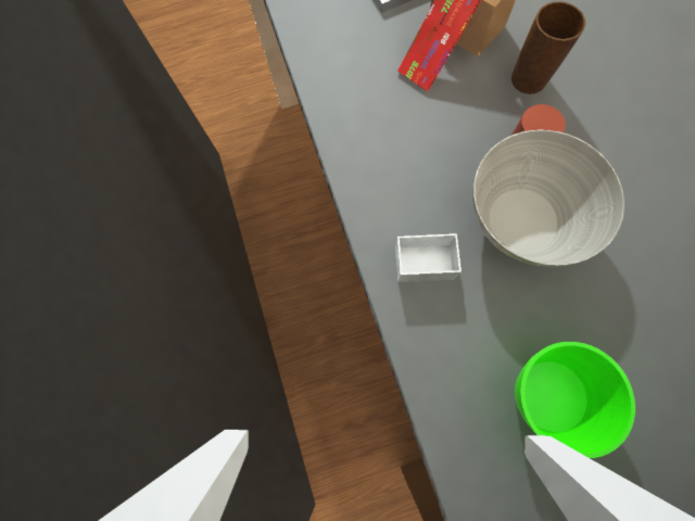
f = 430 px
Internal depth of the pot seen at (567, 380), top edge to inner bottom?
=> 5.7cm
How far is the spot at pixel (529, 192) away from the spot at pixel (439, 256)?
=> 14.0cm
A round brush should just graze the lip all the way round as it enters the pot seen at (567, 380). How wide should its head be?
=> 9.9cm
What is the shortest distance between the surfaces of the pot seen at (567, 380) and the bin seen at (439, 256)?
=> 11.1cm
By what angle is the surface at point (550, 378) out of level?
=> 0 degrees
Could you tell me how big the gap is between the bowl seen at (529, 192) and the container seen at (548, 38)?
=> 10.2cm
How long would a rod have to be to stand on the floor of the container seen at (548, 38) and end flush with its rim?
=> 9.4cm
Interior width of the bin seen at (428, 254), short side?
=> 4.1cm
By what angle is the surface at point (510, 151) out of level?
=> 69 degrees
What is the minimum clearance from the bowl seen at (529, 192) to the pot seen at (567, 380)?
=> 7.6cm
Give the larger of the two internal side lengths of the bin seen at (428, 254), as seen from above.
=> 6.3cm
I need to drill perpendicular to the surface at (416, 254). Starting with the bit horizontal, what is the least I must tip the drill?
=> 90 degrees
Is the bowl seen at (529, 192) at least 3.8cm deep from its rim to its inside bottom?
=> Yes
